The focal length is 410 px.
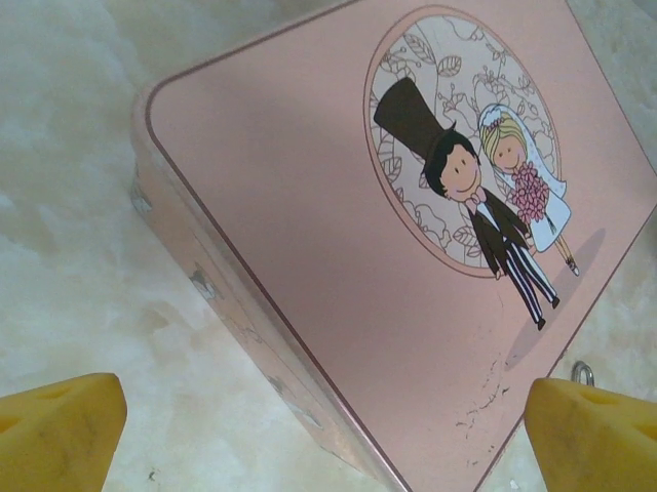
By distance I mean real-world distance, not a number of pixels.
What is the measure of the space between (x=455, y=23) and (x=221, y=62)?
112 mm

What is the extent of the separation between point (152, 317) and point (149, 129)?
3.95 inches

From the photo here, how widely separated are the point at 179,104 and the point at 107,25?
0.117m

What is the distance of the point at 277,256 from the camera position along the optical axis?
12.4 centimetres

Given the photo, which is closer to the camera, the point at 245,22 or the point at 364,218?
the point at 364,218

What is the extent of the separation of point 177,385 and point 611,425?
167 mm

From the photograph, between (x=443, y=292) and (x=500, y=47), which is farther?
(x=500, y=47)

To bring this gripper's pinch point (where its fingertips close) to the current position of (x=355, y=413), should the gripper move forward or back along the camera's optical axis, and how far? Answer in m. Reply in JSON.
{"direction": "forward", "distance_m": 0.036}

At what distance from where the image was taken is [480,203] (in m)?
0.169

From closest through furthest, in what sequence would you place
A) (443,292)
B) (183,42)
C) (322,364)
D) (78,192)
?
(322,364) < (443,292) < (78,192) < (183,42)

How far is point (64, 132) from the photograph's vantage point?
17.7cm

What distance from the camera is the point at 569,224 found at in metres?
0.196

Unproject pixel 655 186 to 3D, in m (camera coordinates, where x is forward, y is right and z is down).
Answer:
(0.239, 0.200, -0.038)

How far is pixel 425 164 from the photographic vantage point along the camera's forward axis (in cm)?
15.8

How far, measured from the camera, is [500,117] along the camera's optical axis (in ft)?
0.599

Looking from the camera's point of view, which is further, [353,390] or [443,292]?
[443,292]

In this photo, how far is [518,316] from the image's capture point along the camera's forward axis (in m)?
0.171

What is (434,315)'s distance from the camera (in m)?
0.150

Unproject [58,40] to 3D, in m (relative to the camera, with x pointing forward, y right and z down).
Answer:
(0.181, -0.120, -0.095)

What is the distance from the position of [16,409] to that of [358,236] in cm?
10.1

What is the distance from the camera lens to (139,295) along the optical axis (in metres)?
0.182

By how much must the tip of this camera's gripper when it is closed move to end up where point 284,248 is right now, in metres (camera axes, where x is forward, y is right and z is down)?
(0.032, -0.012, -0.035)

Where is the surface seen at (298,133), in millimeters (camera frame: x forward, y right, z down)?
(134, -8, -38)

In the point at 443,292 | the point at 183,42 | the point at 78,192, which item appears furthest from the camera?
the point at 183,42

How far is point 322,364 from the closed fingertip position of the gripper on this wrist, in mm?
33

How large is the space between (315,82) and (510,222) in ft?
0.340

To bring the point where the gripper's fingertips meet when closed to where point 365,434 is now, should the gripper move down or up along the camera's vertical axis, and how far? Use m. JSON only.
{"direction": "down", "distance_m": 0.025}
